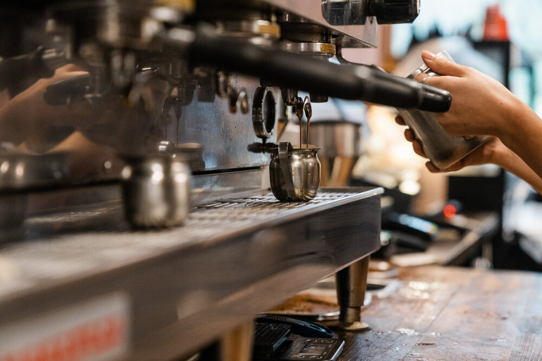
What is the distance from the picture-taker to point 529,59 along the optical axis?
4.61 metres

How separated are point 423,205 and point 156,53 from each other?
11.2 ft

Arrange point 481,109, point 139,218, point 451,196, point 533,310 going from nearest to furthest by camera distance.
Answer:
1. point 139,218
2. point 481,109
3. point 533,310
4. point 451,196

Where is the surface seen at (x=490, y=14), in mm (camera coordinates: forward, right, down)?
(3865, 1496, -1129)

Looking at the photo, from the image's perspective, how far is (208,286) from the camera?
0.59 metres

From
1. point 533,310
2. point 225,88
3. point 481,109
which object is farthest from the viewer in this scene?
point 533,310

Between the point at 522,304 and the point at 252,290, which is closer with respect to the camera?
the point at 252,290

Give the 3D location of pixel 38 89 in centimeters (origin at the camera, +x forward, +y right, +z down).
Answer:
(67, -28, -11)

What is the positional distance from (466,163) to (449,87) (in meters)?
0.41

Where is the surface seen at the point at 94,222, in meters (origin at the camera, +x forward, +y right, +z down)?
(0.70, -0.22, 0.05)

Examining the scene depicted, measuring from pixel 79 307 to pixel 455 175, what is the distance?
10.8 feet

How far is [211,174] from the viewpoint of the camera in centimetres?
103

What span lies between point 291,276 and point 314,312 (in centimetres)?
55

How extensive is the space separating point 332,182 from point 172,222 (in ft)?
3.91

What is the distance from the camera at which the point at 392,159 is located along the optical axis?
3.69m

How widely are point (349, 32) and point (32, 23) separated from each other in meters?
0.54

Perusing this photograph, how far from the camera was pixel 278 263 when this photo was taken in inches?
28.3

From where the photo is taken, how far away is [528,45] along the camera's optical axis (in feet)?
15.1

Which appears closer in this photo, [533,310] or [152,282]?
[152,282]

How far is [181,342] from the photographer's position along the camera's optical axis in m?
0.56

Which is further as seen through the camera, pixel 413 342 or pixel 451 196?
pixel 451 196

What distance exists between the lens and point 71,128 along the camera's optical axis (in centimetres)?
72

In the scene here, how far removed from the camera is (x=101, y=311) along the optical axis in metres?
0.46
